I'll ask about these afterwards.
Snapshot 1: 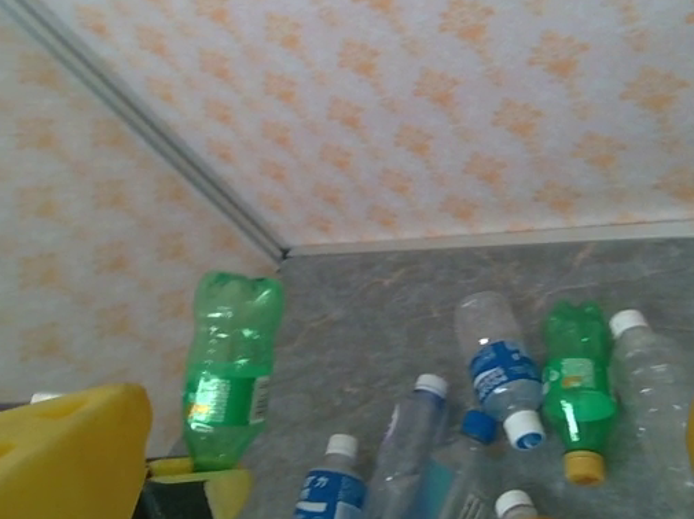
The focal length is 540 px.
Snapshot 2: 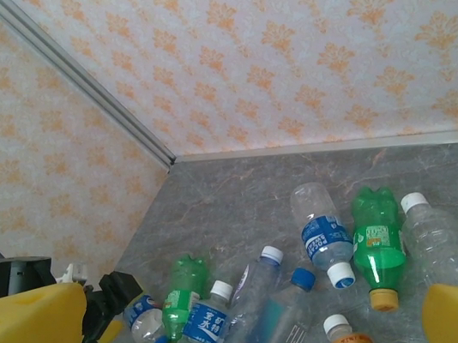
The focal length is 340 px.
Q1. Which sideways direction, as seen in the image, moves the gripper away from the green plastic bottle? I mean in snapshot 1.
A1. Right

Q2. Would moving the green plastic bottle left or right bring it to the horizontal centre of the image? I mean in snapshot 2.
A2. Left

